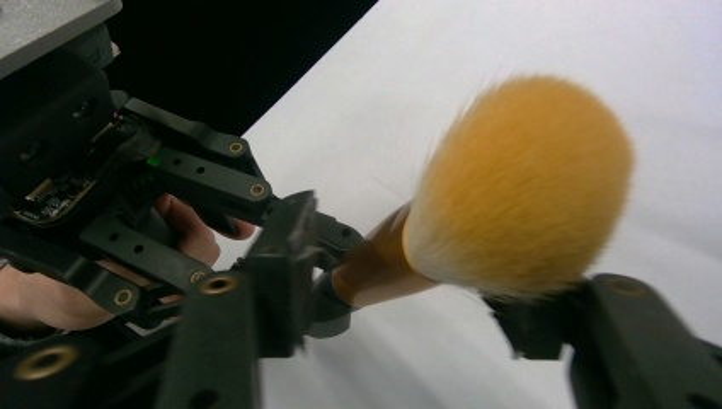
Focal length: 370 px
Ranking the surface at 699,287 and the surface at 700,106 by distance from the camera, which comes out farther?
surface at 700,106
Ranking the surface at 28,123 and the surface at 702,186 by distance from the camera, which comes out farther?
surface at 702,186
Ranking the surface at 38,89 and the surface at 402,99 by distance from the camera, which comes out farther?
surface at 402,99
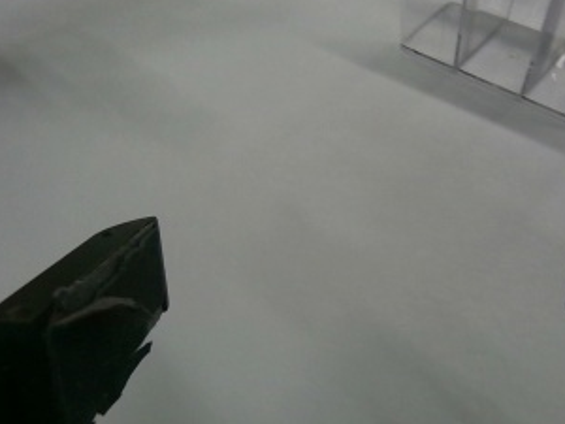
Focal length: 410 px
Ranking the surface at 505,283 and the surface at 117,138 by distance from the camera, which comes out farther?
surface at 117,138
Ranking the surface at 174,238 and the surface at 40,100 by distance from the camera, which comes out farther?
surface at 40,100
Ranking the surface at 469,66 and the surface at 46,121 by distance from the camera, which comes out farther?
surface at 46,121
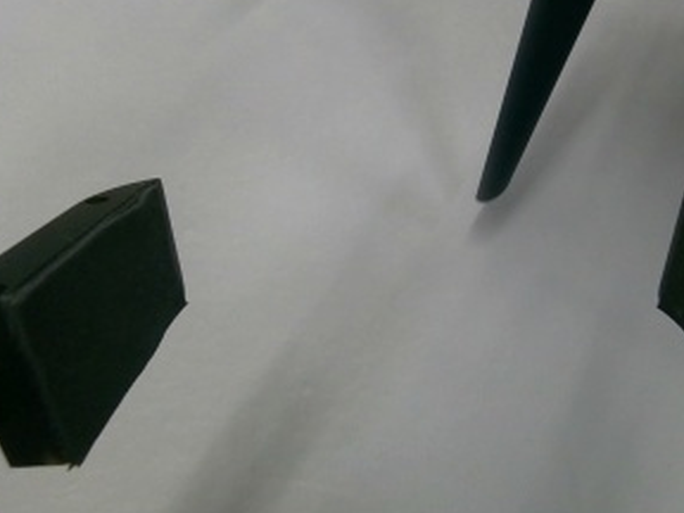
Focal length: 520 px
Ranking the surface at 219,34 and the surface at 518,407 by distance from the camera, which comes out farther?
surface at 219,34
Ranking the surface at 647,112 and the surface at 585,445 by distance from the camera, which comes out farther?
surface at 647,112
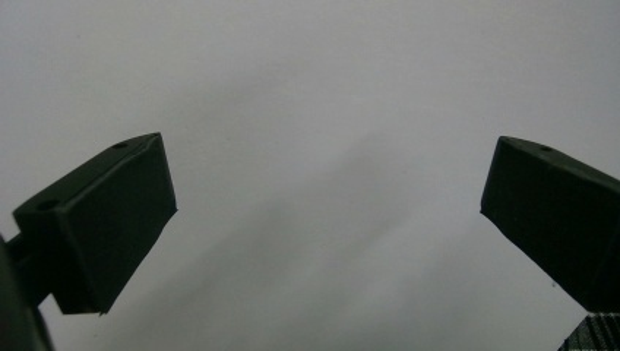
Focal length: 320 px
Ranking the surface at 414,18 and the surface at 527,223 by distance from the camera, which comes out farther?
surface at 414,18
Ranking the surface at 117,174 and the surface at 456,261 by distance from the camera, which comes out farther?
surface at 456,261
